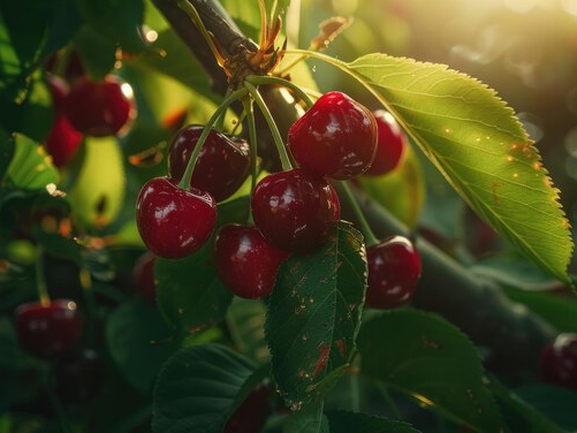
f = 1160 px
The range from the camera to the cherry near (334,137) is 12 in.
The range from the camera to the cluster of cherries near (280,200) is 12 in.
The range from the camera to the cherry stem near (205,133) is 12 in.
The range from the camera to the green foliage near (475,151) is 12 in.
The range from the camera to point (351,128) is 12 in.
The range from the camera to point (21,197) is 15 in.
